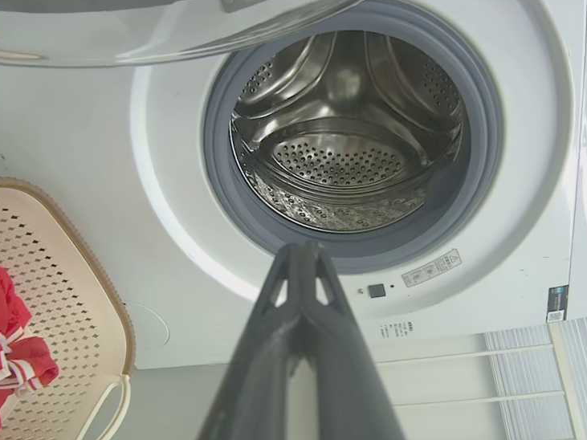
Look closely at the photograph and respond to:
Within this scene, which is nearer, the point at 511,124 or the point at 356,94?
the point at 511,124

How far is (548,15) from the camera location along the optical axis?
1.162 feet

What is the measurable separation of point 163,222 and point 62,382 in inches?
10.05

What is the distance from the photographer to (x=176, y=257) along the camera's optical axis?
55.9cm

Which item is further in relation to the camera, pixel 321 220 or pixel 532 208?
pixel 321 220

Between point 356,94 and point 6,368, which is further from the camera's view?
point 356,94

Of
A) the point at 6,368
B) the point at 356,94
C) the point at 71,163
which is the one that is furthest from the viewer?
the point at 356,94

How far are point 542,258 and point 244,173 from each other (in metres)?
0.402

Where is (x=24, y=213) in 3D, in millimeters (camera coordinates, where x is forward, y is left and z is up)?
(470, 317, 8)

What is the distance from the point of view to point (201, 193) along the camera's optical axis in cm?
51.9

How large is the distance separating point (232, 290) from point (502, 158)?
39.5 cm

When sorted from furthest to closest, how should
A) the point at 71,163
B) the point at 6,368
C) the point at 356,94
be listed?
the point at 356,94
the point at 71,163
the point at 6,368

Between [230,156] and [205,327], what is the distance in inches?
11.33

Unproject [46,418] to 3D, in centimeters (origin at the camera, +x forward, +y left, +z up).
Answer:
(48.0, 30.5, -24.5)

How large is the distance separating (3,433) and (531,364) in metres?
1.921

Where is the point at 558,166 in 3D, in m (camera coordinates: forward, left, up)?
(0.426, -0.295, 0.060)

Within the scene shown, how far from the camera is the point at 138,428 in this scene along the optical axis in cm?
72.8

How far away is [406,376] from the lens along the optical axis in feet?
6.211

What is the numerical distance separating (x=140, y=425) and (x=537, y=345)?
1.698 m

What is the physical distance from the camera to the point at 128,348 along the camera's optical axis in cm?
54.2

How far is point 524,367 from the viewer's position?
5.601ft

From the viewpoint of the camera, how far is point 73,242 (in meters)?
0.499

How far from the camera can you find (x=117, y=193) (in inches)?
20.24
